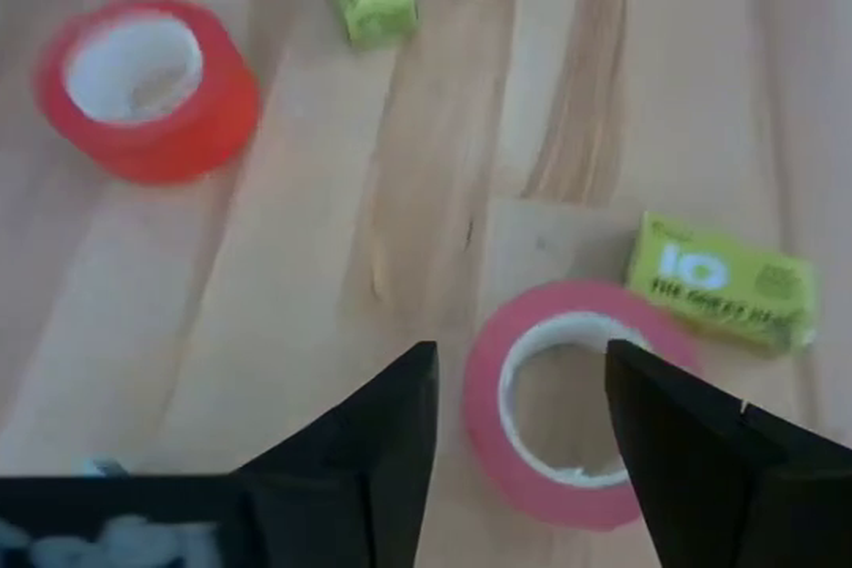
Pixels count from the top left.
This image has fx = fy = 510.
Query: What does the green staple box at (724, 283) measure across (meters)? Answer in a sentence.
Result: The estimated width of the green staple box at (724, 283) is 0.029 meters.
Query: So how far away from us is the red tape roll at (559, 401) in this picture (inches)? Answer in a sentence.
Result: The camera is separated from the red tape roll at (559, 401) by 5.9 inches.
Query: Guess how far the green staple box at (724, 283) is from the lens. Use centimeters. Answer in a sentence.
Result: In camera coordinates, the green staple box at (724, 283) has a depth of 14.8 centimeters.
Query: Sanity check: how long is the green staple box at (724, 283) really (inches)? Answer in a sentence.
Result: The length of the green staple box at (724, 283) is about 2.1 inches.
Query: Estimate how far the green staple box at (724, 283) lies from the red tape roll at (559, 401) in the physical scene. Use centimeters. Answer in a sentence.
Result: The estimated distance from the green staple box at (724, 283) to the red tape roll at (559, 401) is 5.9 centimeters.
